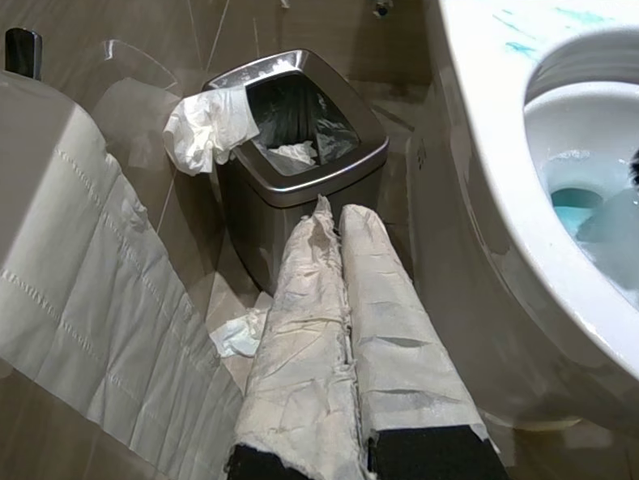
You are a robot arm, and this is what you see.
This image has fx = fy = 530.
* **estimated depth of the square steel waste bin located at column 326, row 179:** 609 mm
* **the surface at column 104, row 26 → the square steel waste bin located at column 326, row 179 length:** 281 mm
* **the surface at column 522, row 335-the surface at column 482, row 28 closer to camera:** the surface at column 522, row 335
